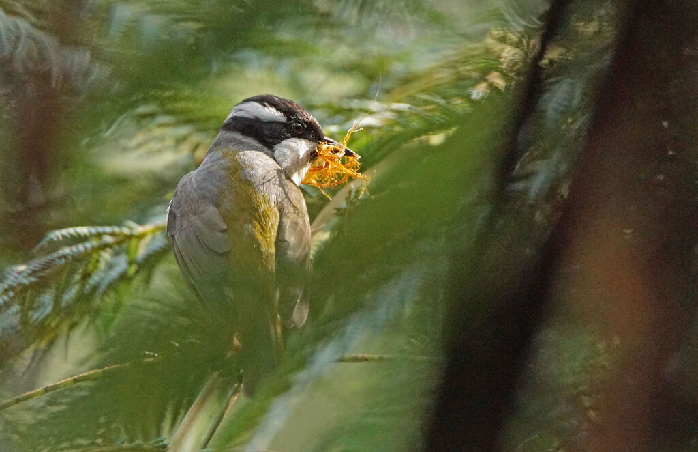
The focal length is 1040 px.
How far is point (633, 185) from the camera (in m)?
0.275
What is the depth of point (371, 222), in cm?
25.1
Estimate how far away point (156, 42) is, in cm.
30.8
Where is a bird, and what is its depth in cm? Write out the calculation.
Location: (251, 227)
Edge pixels: (246, 392), (261, 94)
Size in the image = √((261 - 246)² + (392 - 94)²) = 298 px
Actual size ≈ 12.0 cm
Distance from the camera = focal length · actual size / size in the image = 1040 · 12.0 / 298 = 41.9 cm
